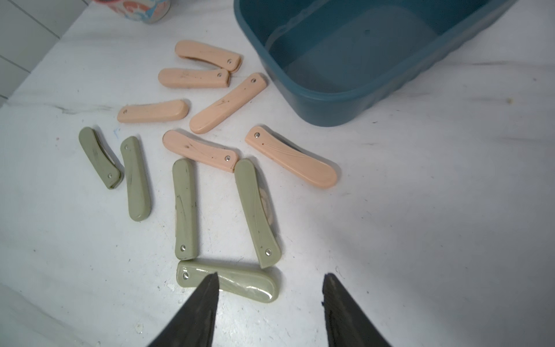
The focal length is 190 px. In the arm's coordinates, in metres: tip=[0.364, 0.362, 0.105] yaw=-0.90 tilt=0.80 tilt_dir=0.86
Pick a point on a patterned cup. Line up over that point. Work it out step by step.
Patterned cup: at (136, 12)
Going straight down, the gripper lands at: (288, 265)
Offset right in the image ≈ -0.197 m
Offset up in the image ≈ 0.291 m
Image right, in the arm's axes = (cos(yaw), sin(yaw)) = (cos(-0.90), sin(-0.90)) = (0.622, -0.783)
Image up, in the arm's axes = (-sin(yaw), cos(yaw)) = (0.783, 0.622)
Move = offset right × image right + offset up × image up = -0.197 × (0.622, -0.783) + 0.291 × (0.783, 0.622) = (0.105, 0.335) m
Target = tip + move = (0.364, 0.362) + (0.105, 0.335) = (0.469, 0.697) m
Length of the move = √(0.105² + 0.335²) = 0.351 m
Lined up to begin with (within 0.02 m)? 0.351 ≥ 0.02, so no
